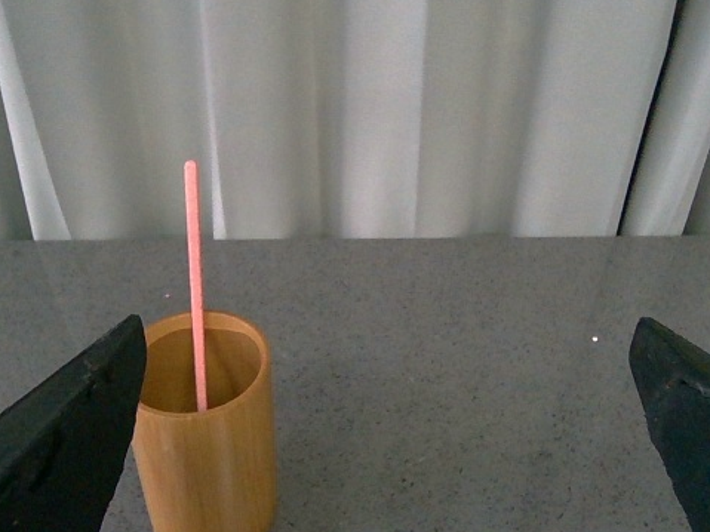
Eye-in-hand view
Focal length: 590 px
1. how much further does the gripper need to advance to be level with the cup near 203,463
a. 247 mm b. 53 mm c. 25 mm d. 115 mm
d. 115 mm
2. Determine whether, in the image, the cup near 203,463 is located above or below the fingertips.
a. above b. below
b. below
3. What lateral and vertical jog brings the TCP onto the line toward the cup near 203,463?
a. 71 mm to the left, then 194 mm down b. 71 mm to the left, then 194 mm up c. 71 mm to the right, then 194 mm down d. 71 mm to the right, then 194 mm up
a. 71 mm to the left, then 194 mm down
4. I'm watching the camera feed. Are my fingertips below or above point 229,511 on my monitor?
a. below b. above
b. above
